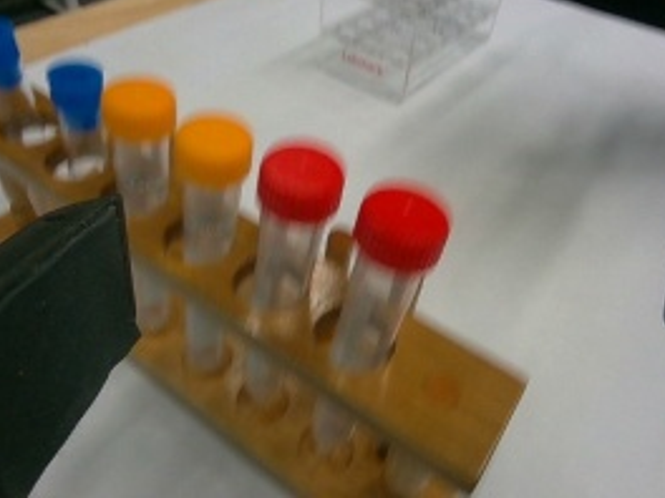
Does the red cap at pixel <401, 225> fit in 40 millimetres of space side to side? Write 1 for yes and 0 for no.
1
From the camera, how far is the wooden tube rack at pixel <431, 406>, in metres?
It's 0.138 metres away.
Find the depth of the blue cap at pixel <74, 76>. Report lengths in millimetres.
It's 171 millimetres away.
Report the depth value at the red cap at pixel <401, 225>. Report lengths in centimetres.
Estimated at 11.5 centimetres.
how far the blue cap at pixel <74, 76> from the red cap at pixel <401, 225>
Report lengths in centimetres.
Estimated: 12.0 centimetres.
